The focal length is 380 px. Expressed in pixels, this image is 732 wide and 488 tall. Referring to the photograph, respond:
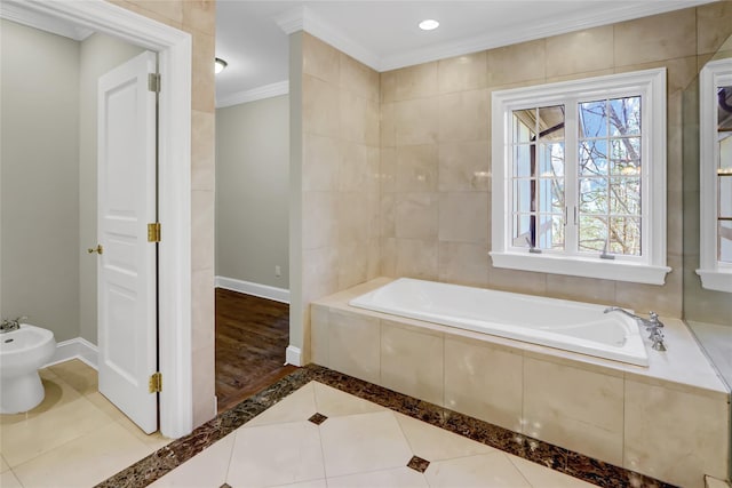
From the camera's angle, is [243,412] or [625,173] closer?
[243,412]

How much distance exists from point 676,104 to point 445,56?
68.0 inches

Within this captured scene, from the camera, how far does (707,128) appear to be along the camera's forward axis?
2088 mm

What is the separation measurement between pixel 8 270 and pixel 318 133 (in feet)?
7.82

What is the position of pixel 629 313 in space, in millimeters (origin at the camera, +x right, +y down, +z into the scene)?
(1629, 431, 2355)

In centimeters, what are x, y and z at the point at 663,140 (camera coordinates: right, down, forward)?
(198, -69, 254)

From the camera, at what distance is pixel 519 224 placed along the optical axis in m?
3.25

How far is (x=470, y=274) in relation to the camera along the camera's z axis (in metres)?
3.35

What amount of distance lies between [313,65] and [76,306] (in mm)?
2639

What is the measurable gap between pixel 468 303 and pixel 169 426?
2.28 m

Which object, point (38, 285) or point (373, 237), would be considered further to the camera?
point (373, 237)

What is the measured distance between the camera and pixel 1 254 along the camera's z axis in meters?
2.61

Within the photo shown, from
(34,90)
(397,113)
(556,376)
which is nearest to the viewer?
(556,376)

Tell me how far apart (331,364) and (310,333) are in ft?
0.96

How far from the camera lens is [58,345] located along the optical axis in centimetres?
288

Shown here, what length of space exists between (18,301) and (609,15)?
4604 millimetres

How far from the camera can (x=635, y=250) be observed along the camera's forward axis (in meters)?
2.78

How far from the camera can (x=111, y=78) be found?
2.18 m

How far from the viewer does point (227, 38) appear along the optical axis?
317cm

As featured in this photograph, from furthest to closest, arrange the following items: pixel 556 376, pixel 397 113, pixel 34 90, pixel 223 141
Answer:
pixel 223 141 > pixel 397 113 > pixel 34 90 > pixel 556 376

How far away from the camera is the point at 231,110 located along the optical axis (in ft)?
16.6

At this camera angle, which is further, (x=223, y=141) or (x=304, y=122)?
(x=223, y=141)

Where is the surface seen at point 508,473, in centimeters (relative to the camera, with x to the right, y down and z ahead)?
(67, 108, 179)
